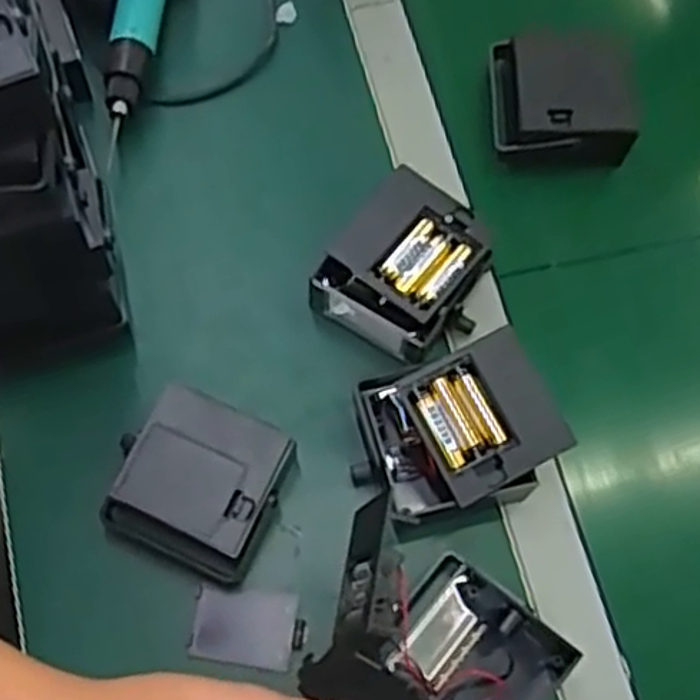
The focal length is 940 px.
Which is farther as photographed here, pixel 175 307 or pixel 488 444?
pixel 175 307

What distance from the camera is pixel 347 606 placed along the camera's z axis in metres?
0.549

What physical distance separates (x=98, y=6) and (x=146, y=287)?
0.686 feet

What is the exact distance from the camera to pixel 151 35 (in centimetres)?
68.7

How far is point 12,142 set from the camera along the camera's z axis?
1.398 ft

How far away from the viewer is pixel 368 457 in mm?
588

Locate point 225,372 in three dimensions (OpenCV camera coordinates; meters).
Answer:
(-0.082, 0.015, 0.617)

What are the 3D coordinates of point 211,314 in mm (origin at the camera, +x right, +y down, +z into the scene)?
(-94, -24, 634)

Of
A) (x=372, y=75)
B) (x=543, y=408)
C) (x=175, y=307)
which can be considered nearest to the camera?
(x=543, y=408)

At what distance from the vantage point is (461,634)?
529 millimetres

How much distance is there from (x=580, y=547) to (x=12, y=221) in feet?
1.240

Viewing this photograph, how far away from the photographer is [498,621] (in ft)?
1.744

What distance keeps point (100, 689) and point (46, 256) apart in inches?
11.08

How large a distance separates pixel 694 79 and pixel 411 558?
647 millimetres

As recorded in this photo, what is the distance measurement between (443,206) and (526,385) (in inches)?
5.10

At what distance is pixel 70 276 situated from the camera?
0.544m

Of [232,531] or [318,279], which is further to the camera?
[318,279]

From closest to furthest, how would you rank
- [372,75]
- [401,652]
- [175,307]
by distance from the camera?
[401,652], [175,307], [372,75]

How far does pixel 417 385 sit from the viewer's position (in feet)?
1.840

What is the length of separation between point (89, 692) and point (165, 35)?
525 millimetres

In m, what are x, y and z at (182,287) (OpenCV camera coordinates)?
(-0.114, -0.043, 0.641)

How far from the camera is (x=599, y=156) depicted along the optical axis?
68.3 cm

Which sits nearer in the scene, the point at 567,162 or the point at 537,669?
the point at 537,669
